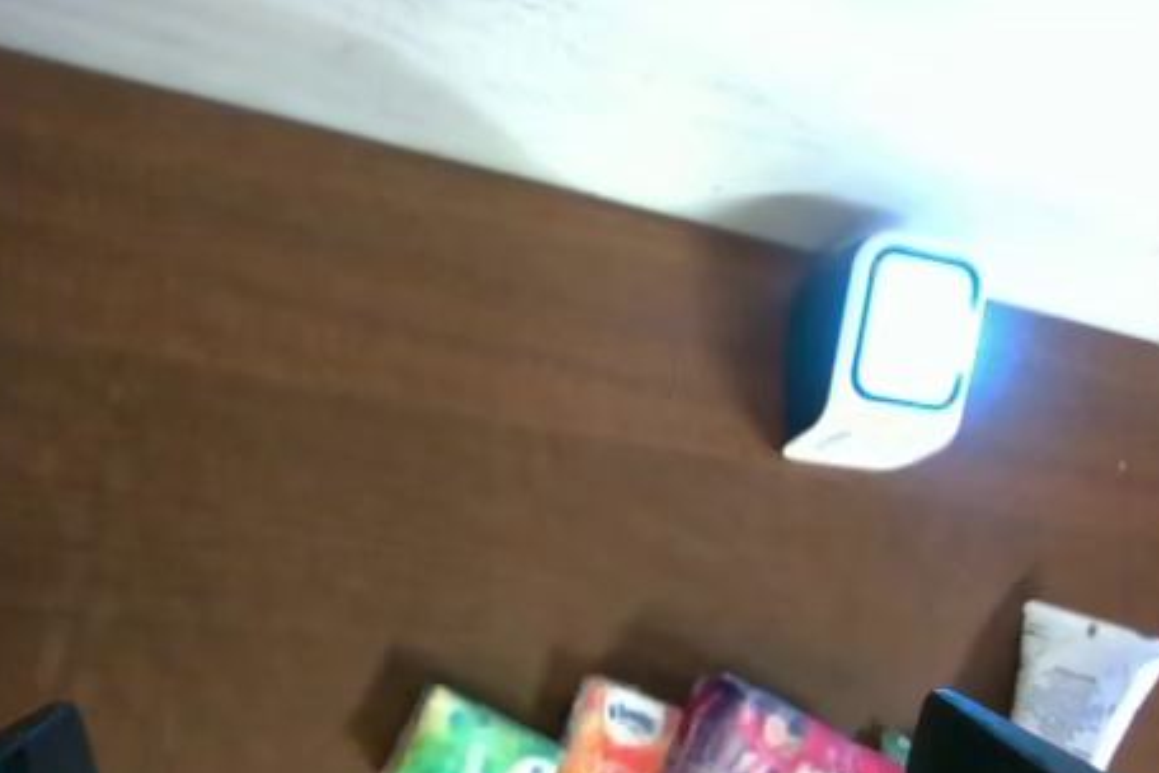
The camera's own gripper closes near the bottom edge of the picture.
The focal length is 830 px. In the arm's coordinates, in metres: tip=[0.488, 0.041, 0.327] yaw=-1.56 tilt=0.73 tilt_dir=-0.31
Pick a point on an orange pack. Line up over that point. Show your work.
Orange pack: pixel (608, 759)
Where the gripper would land: (322, 668)
Gap right in the picture: about 0.143 m
Gap up in the picture: about -0.045 m
Picture right, in the arm's axes = (cos(yaw), sin(yaw)) = (cos(-1.56), sin(-1.56)) = (0.011, -1.000)
Picture up, in the arm's axes = (-sin(yaw), cos(yaw)) = (1.000, 0.011)
Move = gap right * picture right + gap up * picture up = 0.143 * (0.011, -1.000) + (-0.045) * (1.000, 0.011) = (-0.043, -0.143) m
Target = tip + move = (0.488, 0.041) + (-0.043, -0.143) = (0.445, -0.102) m
Distance to move = sqrt((-0.043)^2 + (-0.143)^2) = 0.149 m
Lined up already (within 0.02 m)? 0.149 >= 0.02, so no
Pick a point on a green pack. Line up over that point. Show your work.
Green pack: pixel (476, 761)
Where the gripper would land: (322, 668)
Gap right in the picture: about 0.073 m
Gap up in the picture: about -0.043 m
Picture right, in the arm's axes = (cos(yaw), sin(yaw)) = (cos(-1.56), sin(-1.56)) = (0.011, -1.000)
Picture up, in the arm's axes = (-sin(yaw), cos(yaw)) = (1.000, 0.011)
Move = gap right * picture right + gap up * picture up = 0.073 * (0.011, -1.000) + (-0.043) * (1.000, 0.011) = (-0.042, -0.073) m
Target = tip + move = (0.488, 0.041) + (-0.042, -0.073) = (0.446, -0.032) m
Distance to move = sqrt((-0.042)^2 + (-0.073)^2) = 0.084 m
Lined up already (within 0.02 m)? 0.084 >= 0.02, so no
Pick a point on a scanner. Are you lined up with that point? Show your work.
Scanner: pixel (888, 354)
Where the gripper would land: (322, 668)
Gap right in the picture: about 0.292 m
Gap up in the picture: about 0.169 m
Picture right, in the arm's axes = (cos(yaw), sin(yaw)) = (cos(-1.56), sin(-1.56)) = (0.011, -1.000)
Picture up, in the arm's axes = (-sin(yaw), cos(yaw)) = (1.000, 0.011)
Move = gap right * picture right + gap up * picture up = 0.292 * (0.011, -1.000) + 0.169 * (1.000, 0.011) = (0.172, -0.290) m
Target = tip + move = (0.488, 0.041) + (0.172, -0.290) = (0.660, -0.249) m
Distance to move = sqrt(0.172^2 + (-0.290)^2) = 0.337 m
Lined up (within 0.02 m)? 0.337 >= 0.02, so no
